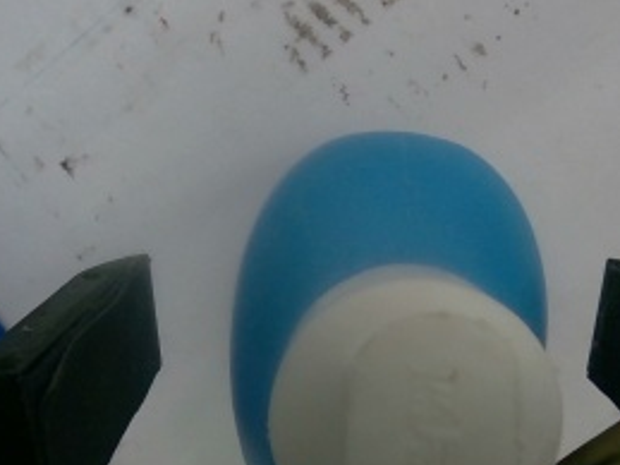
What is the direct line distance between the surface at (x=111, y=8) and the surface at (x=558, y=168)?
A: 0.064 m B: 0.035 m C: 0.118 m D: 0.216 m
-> D: 0.216 m
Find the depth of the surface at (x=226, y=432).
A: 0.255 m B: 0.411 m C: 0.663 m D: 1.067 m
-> A: 0.255 m
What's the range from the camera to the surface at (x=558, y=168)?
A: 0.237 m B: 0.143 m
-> A: 0.237 m
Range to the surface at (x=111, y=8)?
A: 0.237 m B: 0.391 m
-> A: 0.237 m
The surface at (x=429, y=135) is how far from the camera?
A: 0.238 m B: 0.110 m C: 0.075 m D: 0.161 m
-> A: 0.238 m
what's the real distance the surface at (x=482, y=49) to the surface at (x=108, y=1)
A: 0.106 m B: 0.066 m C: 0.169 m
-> C: 0.169 m
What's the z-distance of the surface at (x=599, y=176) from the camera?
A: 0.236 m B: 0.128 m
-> A: 0.236 m
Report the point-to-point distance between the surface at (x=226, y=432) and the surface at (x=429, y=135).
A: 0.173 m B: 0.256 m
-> A: 0.173 m
